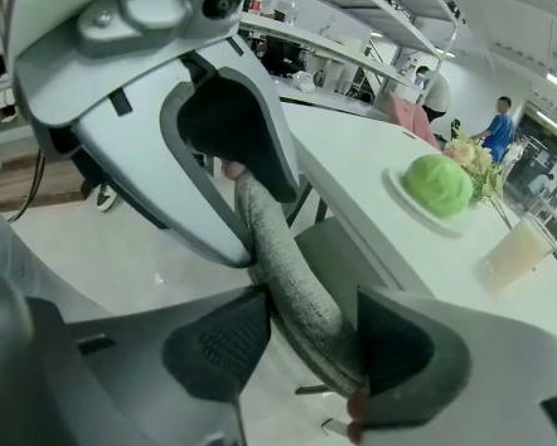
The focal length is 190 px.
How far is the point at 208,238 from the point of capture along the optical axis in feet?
0.34

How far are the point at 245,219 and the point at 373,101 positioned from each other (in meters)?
2.68

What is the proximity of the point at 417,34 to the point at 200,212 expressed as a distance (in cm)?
202.1

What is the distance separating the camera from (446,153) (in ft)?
0.90

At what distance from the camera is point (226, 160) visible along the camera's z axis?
0.14 m

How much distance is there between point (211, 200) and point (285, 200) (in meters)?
0.06

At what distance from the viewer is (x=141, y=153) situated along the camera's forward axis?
0.07 meters

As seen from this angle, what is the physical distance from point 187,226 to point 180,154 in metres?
0.04

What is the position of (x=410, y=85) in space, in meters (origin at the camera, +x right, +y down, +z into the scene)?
(1.198, -1.272, 1.206)

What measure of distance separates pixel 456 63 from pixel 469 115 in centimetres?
141.9

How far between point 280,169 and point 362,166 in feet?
0.58

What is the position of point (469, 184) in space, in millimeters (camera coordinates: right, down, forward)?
(241, -41, 165)

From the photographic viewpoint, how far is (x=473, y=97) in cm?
239.8

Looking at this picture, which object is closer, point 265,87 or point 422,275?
point 265,87

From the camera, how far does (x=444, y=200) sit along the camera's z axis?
17.4cm

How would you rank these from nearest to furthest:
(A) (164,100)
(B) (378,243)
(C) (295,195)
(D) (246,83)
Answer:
1. (A) (164,100)
2. (D) (246,83)
3. (C) (295,195)
4. (B) (378,243)

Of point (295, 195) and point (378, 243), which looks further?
point (378, 243)

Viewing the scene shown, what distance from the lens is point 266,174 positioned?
0.445 ft

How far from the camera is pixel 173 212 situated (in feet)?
0.29

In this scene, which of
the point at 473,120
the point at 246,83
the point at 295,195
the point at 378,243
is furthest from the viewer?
the point at 473,120

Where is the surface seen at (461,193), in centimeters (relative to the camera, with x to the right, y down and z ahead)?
(22.0, -2.8, 16.3)

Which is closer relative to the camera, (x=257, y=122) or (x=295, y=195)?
(x=257, y=122)

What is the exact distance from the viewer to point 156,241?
0.96 metres
